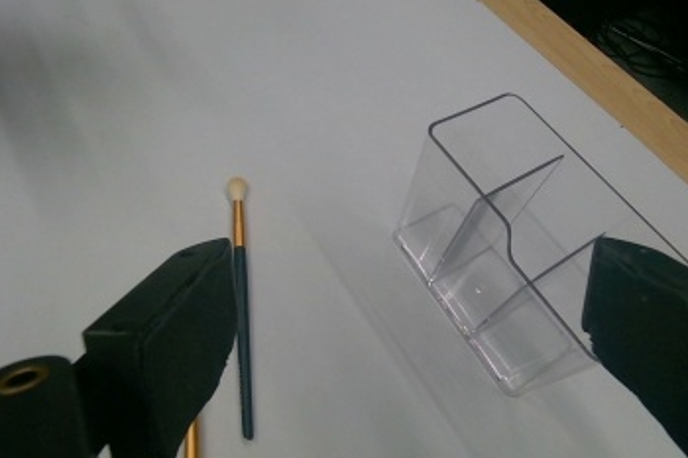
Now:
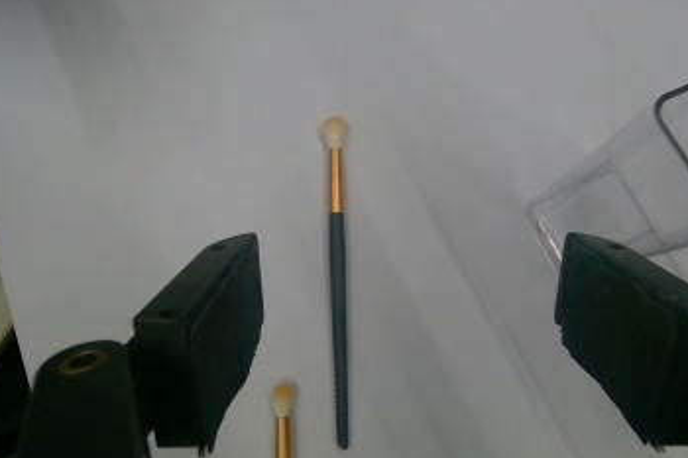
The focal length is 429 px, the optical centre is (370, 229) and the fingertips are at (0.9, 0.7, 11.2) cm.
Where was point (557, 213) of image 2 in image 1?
[416, 237]
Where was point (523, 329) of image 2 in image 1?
[400, 326]
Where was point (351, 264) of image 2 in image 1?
[253, 287]
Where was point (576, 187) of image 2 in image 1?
[427, 217]
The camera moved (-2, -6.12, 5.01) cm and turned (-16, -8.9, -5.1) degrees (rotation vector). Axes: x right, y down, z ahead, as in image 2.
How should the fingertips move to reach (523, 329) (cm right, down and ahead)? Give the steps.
In image 1: (400, 326)
Lens distortion: small
Corrected for the turn = (400, 326) rotated by (16, 8.9, 5.1) degrees = (464, 211)
Parallax in y = 211 - 329 = -118 px
Pixels from centre = 211 - 229 = -18 px
Depth = (focal length · move down - pixels from centre · move ahead) / parallax = (429 · (-6.12) - (-18) · 5.01) / (-118) = (-2625.48 - (-90.18)) / (-118) = -2535.3 / (-118) = 21.5 cm
Right of the camera = (x - centre x) · depth / focal length = (523 - 370) · 21.5 / 429 = 7.7 cm
Down from the camera = (y - centre y) · depth / focal length = (329 - 229) · 21.5 / 429 = 5.0 cm
From the fingertips = (right, down, depth) - fingertips = (7.7, 5.0, 21.5) - (0.9, 0.7, 11.2) = (6.8, 4.3, 10.3) cm
Between the fingers? no
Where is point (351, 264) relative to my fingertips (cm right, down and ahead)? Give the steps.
In image 1: (253, 287)
Lens distortion: small
Corrected for the turn = (253, 287) rotated by (16, 8.9, 5.1) degrees = (323, 159)
Parallax in y = 159 - 264 = -105 px
Pixels from centre = 159 - 229 = -70 px
Depth = (focal length · move down - pixels from centre · move ahead) / parallax = (429 · (-6.12) - (-70) · 5.01) / (-105) = (-2625.48 - (-350.7)) / (-105) = -2274.78 / (-105) = 21.7 cm
Right of the camera = (x - centre x) · depth / focal length = (351 - 370) · 21.7 / 429 = -1.0 cm
Down from the camera = (y - centre y) · depth / focal length = (264 - 229) · 21.7 / 429 = 1.8 cm
From the fingertips = (right, down, depth) - fingertips = (-1.0, 1.8, 21.7) - (0.9, 0.7, 11.2) = (-1.9, 1.1, 10.5) cm
Between the fingers? no
